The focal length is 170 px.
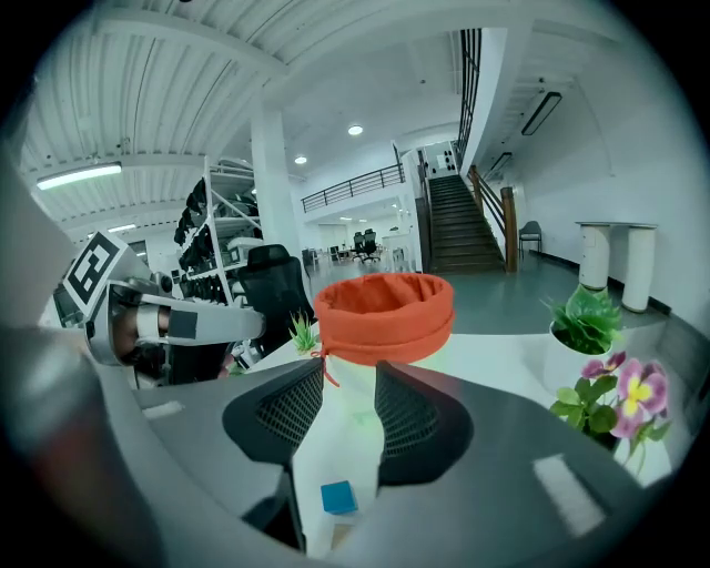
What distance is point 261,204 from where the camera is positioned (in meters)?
1.367

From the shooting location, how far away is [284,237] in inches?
57.19

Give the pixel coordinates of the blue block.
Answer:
[338,499]

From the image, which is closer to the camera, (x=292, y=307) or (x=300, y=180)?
(x=292, y=307)

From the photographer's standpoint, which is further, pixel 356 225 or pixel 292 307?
pixel 356 225

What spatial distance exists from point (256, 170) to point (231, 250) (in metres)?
0.804

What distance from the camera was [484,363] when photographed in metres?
0.252

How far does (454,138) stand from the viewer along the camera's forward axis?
12.344 feet

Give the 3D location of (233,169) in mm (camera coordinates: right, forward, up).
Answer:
(-1085, 1174, 997)

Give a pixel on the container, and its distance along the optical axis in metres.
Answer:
[383, 316], 0.142 metres

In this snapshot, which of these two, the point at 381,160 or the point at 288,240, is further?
the point at 381,160

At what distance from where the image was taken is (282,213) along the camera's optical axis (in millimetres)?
1433

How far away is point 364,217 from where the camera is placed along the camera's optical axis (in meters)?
5.725

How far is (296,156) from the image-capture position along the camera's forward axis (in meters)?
4.971

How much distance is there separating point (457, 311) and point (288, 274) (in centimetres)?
164.6

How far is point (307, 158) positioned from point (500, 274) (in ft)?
21.396

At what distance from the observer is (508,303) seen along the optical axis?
53.75 inches

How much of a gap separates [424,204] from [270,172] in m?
2.212

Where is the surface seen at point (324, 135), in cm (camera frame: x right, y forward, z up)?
(-84.9, 412.4, 430.6)
